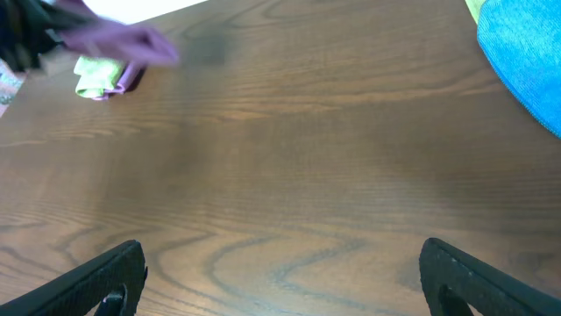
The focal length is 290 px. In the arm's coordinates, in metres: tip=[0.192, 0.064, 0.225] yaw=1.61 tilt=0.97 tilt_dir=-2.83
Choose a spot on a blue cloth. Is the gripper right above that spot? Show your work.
Blue cloth: pixel (519, 26)
Going straight down, the gripper lands at: (364, 293)
Gap right in the image: about 0.218 m
Gap up in the image: about 0.280 m
Image right, in the arm's axes = (cos(yaw), sin(yaw)) = (cos(1.61), sin(1.61)) = (-0.039, 0.999)
Image up, in the arm's axes = (-sin(yaw), cos(yaw)) = (-0.999, -0.039)
Move = gap right * image right + gap up * image up = 0.218 * (-0.039, 0.999) + 0.280 * (-0.999, -0.039) = (-0.288, 0.207) m
Goal = tip + move = (0.192, 0.064) + (-0.288, 0.207) = (-0.096, 0.271) m
Distance to move = sqrt((-0.288)^2 + 0.207^2) = 0.355 m
Lined up (within 0.02 m)? 0.355 >= 0.02, so no
